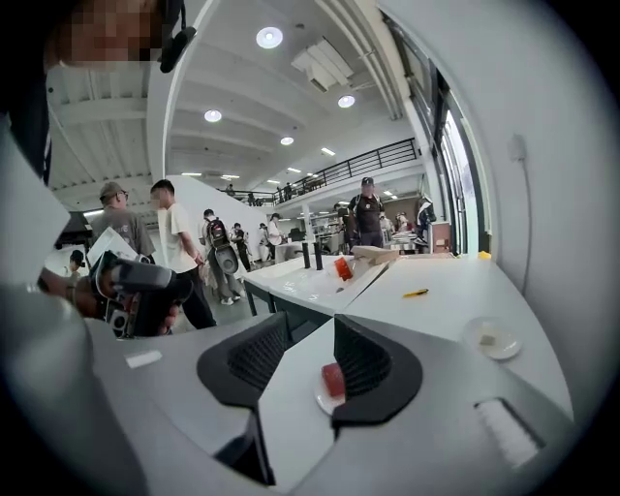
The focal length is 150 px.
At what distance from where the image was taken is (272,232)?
14.965ft

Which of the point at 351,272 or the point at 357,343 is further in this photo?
the point at 351,272

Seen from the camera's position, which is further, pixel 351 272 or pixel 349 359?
pixel 351 272

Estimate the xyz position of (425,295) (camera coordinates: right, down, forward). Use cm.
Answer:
(45.5, 20.7, 47.2)

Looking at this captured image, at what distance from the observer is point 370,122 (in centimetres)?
441.4

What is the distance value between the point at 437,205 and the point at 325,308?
5092mm

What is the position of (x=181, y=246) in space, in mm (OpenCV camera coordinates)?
(-1449, 30, 1314)

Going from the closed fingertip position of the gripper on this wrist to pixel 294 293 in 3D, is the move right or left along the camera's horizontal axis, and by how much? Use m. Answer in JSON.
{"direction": "left", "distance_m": 0.074}

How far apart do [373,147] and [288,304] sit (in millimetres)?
6423

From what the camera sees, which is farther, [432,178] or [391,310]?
[432,178]

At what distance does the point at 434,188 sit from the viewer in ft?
11.589

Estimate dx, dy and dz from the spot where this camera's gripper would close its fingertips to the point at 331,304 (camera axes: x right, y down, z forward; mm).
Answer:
(84, 172, 406)

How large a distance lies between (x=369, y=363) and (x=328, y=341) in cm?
37.3

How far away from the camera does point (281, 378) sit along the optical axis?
0.258 m

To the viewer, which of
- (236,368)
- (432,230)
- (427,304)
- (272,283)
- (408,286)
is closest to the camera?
(236,368)

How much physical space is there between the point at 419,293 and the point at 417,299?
5.2 centimetres

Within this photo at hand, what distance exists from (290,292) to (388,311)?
17.67 inches

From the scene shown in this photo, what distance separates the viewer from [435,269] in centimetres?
68.6

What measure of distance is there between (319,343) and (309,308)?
8.37 inches

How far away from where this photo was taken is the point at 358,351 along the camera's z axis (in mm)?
70

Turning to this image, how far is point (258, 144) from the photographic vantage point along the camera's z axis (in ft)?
17.432

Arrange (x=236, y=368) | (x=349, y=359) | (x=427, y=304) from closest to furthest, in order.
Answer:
1. (x=236, y=368)
2. (x=349, y=359)
3. (x=427, y=304)

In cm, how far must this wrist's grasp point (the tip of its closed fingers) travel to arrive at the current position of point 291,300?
59.2

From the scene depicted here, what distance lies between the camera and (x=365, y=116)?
429.4 cm

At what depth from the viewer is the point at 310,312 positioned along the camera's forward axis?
0.575 m

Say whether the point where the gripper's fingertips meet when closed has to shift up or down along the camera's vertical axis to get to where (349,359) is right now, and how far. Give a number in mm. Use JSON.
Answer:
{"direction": "down", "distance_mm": 21}

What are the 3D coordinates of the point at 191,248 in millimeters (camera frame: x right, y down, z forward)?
(-1360, 52, 1381)
